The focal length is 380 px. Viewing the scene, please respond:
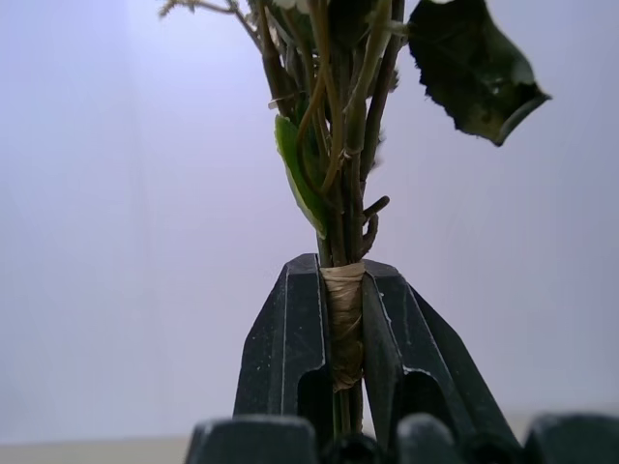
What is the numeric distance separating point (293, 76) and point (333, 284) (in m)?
0.047

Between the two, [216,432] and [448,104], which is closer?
[216,432]

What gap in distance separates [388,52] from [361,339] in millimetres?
61

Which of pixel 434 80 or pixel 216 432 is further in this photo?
pixel 434 80

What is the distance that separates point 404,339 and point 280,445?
28 millimetres

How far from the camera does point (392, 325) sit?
68mm

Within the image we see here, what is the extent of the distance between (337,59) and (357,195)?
0.092 feet

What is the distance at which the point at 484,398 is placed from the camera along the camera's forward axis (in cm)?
6.2

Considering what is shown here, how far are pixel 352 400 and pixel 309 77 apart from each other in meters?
0.072

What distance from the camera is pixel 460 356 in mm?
66

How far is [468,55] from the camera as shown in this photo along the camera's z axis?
0.078 m

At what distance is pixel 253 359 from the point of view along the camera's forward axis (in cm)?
6.3

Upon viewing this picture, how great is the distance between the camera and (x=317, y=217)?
8.3cm

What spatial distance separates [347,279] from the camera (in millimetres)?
85

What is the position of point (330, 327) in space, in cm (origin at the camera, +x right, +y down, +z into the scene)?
(0.5, 2.1, 8.3)

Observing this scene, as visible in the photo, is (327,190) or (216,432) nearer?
(216,432)

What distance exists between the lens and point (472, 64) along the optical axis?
78 mm

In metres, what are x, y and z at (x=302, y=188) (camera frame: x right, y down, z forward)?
(-0.001, -0.009, 0.080)

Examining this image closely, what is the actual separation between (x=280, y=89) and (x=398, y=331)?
5.6 cm

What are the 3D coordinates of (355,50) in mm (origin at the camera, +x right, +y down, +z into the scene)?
(10, -35, 74)

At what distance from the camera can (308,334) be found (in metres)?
0.064
